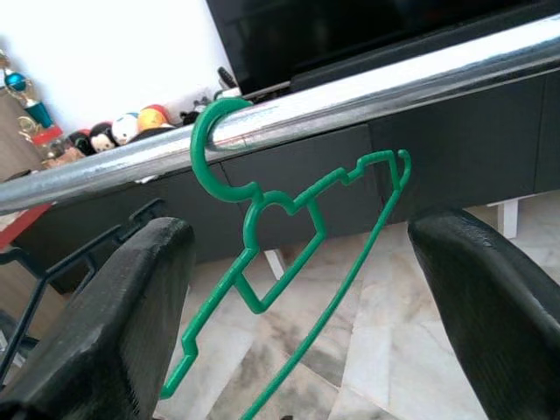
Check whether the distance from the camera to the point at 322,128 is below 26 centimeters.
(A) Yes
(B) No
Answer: A
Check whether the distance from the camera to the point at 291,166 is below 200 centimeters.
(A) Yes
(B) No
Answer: A
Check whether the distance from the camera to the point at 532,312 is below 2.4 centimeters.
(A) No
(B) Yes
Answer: A
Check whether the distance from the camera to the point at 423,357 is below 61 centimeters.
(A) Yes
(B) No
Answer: B
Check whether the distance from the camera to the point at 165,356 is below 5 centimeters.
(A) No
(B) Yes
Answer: A
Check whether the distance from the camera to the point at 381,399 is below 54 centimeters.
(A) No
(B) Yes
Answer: A
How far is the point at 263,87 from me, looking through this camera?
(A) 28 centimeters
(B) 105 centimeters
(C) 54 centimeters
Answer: B
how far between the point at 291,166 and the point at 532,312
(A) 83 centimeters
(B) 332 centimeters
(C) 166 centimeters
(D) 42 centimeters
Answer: A
